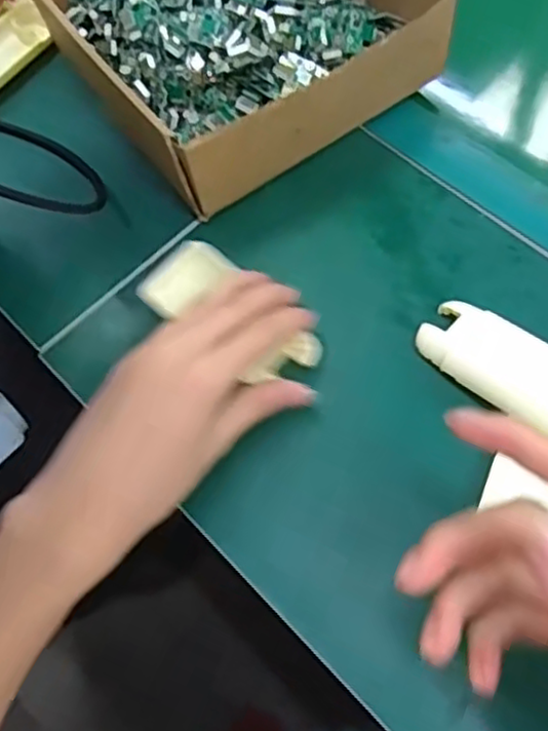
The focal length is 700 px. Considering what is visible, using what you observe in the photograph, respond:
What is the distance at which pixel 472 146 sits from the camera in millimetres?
453

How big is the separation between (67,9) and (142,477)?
1.134ft

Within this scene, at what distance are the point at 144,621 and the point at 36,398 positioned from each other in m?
0.723

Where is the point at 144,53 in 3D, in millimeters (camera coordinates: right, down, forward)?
(-84, -202, 458)

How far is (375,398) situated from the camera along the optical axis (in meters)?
0.396

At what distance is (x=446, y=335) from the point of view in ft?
1.214

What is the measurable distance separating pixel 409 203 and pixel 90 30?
242 millimetres

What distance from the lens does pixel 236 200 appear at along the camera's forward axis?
1.440 ft

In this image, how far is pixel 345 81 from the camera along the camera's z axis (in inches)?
15.66

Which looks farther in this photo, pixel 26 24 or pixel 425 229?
pixel 26 24

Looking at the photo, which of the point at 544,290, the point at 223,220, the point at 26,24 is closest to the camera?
the point at 544,290

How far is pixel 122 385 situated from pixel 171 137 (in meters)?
0.139

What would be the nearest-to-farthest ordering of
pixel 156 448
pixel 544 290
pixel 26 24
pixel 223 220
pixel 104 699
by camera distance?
1. pixel 156 448
2. pixel 544 290
3. pixel 223 220
4. pixel 26 24
5. pixel 104 699

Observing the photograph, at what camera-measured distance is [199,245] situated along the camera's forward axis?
41.7 centimetres

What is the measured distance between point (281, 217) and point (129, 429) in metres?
0.179

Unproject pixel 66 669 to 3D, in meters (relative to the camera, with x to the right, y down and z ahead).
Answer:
(-0.300, 0.442, 1.047)

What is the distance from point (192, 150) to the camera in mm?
380

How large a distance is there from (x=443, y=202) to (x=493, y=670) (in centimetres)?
27.6

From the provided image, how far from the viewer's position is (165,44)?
444mm

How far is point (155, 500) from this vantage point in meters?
0.326

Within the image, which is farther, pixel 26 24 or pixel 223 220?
pixel 26 24

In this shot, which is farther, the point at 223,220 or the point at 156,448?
the point at 223,220

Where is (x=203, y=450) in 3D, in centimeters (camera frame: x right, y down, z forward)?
(-3.3, 4.0, 33.8)
